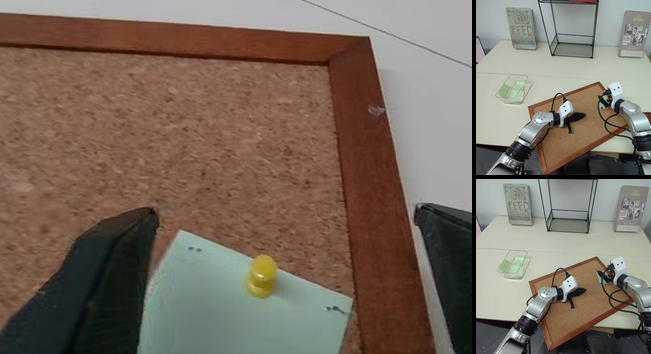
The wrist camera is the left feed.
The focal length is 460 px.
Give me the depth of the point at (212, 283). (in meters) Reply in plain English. The estimated depth of the point at (212, 283) from the camera is 0.119 m.
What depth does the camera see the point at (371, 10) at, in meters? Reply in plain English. In camera coordinates, the point at (371, 10) has a depth of 0.217 m.
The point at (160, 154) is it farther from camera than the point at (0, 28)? no
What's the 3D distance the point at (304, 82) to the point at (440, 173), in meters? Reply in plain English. The Euclidean distance from the point at (304, 82) to the point at (440, 173) measures 0.059 m.
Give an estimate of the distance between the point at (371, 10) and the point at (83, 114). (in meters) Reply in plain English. The distance from the point at (371, 10) to the point at (83, 114) is 0.146 m.
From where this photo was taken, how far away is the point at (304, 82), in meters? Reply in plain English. Measured from the camera, the point at (304, 82) is 0.168 m away.
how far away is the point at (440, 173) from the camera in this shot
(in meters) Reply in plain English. The camera is separated from the point at (440, 173) by 0.160 m.
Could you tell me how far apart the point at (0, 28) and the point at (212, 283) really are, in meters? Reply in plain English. The straight-line distance between the point at (0, 28) and the point at (212, 283) is 0.132 m.
